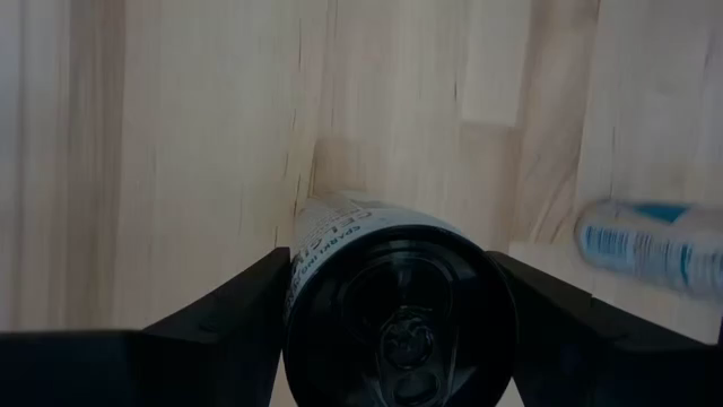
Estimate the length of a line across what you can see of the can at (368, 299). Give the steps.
Real span ≈ 5.3 cm
Endpoints: (287, 299), (511, 299)
Apparent span = 511 - 287 = 224 px
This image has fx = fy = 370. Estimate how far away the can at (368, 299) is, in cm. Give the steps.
Distance = focal length * real span / apparent span = 370 * 5.3 / 224 = 8.8 cm
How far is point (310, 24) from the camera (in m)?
0.218
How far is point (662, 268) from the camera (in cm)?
20.0
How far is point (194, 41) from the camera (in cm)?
20.8
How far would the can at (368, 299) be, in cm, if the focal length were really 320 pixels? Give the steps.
Distance = focal length * real span / apparent span = 320 * 5.3 / 224 = 7.6 cm
